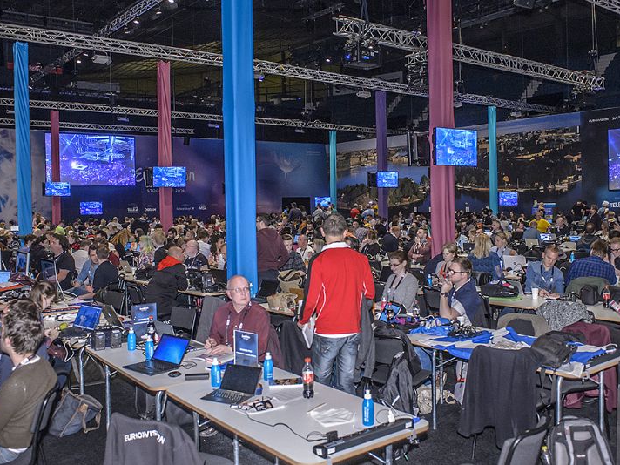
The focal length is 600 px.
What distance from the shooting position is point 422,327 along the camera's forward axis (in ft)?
18.6

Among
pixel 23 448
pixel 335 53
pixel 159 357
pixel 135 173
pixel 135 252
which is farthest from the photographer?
pixel 135 173

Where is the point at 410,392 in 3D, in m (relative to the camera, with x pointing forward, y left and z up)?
(4.30, -0.72, -1.15)

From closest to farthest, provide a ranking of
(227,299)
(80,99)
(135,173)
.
(227,299)
(80,99)
(135,173)

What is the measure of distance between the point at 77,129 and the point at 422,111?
15162 millimetres

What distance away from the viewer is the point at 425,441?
5.01 metres

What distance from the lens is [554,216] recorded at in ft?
72.7

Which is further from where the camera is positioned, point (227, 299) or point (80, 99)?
point (80, 99)

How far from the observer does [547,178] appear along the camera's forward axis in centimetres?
2281

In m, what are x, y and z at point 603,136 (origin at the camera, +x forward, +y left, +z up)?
(20.86, -10.22, 3.35)

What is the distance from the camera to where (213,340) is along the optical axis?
16.4ft

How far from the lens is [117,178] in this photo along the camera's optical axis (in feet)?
83.4

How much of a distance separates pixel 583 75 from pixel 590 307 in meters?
15.6

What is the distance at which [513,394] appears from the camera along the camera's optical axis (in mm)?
4192

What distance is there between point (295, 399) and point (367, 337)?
120 centimetres

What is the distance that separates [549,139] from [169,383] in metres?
21.5

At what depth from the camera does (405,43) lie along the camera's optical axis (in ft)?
49.6

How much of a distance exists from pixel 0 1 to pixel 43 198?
402 inches

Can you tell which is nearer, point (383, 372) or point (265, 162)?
point (383, 372)

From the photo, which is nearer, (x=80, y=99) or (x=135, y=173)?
(x=80, y=99)

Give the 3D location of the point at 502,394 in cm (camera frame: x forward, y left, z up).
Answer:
(425, -136, -115)

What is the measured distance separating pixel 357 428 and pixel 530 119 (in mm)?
22570

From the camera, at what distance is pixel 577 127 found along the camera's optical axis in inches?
857
